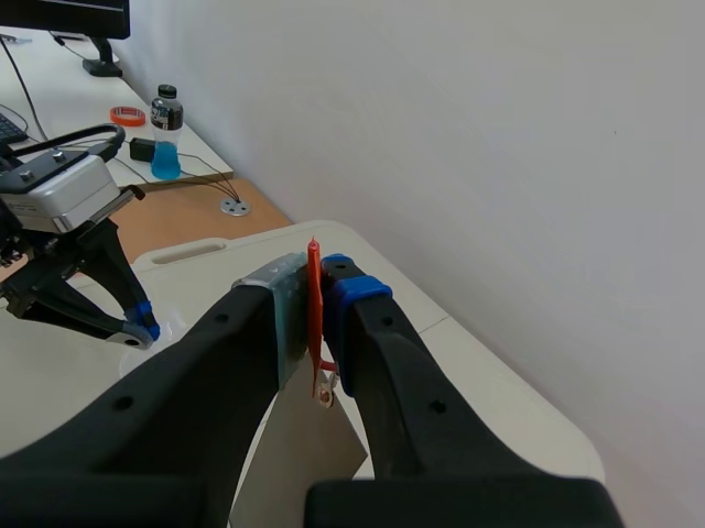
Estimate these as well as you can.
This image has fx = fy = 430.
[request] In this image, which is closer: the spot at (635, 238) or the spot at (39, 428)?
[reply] spot at (39, 428)
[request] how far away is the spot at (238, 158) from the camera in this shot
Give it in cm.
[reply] 118.2
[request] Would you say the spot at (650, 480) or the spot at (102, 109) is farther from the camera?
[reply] spot at (102, 109)
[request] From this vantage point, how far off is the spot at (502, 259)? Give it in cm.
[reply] 69.9
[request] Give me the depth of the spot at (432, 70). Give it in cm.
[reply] 70.3
